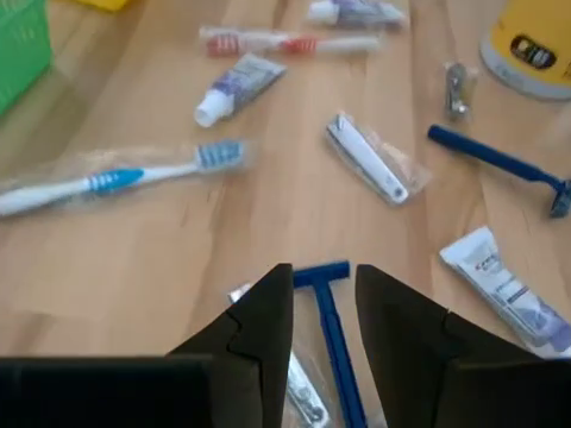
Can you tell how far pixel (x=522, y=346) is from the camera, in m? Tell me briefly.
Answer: Maybe 0.221 m.
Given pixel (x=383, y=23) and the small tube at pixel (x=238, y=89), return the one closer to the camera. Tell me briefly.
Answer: The small tube at pixel (x=238, y=89) is closer.
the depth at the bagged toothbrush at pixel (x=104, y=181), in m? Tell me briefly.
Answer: About 0.237 m.
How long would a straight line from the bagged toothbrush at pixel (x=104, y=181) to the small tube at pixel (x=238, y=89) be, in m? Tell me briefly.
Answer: It's about 0.117 m.
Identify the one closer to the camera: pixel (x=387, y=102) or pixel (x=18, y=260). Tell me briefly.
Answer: That's pixel (x=18, y=260).
